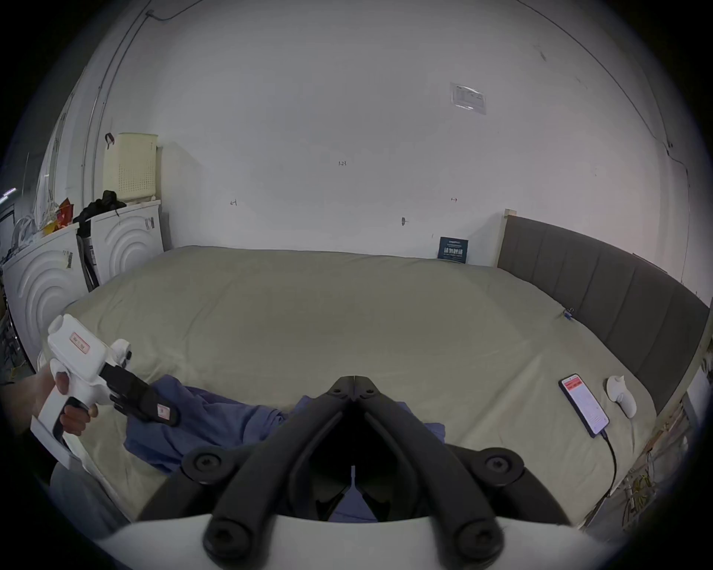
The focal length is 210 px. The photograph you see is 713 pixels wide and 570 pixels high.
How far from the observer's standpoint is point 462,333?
45.0cm

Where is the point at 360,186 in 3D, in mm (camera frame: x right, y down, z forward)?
(18, -508, 1000)

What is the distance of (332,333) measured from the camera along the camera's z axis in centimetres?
43.6

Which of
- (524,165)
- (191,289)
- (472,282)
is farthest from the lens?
(524,165)

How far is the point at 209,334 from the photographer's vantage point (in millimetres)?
379

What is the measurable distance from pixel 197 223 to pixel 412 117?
142.9 centimetres

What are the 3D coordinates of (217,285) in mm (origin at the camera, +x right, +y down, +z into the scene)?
(-460, 0, 603)

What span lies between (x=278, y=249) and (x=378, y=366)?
995 millimetres

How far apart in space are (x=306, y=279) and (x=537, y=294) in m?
0.867

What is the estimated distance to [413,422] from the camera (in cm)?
6.4

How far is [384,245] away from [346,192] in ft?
1.136

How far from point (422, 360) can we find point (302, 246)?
94.4 centimetres

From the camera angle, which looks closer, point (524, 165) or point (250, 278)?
point (250, 278)

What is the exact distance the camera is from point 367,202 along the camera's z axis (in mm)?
1033

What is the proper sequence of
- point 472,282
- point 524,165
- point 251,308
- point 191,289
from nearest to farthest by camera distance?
1. point 251,308
2. point 191,289
3. point 472,282
4. point 524,165

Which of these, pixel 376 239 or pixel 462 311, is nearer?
pixel 462 311

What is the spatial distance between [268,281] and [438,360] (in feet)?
1.820

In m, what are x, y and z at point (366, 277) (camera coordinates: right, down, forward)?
(0.035, -0.031, 0.747)

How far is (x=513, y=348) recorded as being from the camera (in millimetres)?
385

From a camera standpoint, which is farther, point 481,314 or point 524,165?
point 524,165

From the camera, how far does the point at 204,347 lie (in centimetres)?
34.1

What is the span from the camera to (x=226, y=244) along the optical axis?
1.140m

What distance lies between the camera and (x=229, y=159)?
93.7 centimetres
